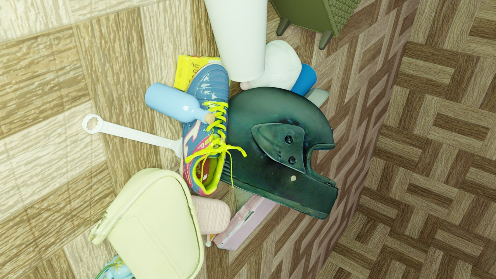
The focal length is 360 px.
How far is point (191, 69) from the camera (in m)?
0.688
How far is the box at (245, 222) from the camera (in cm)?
98.5
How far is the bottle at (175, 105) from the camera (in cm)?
59.3
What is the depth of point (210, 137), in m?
0.601
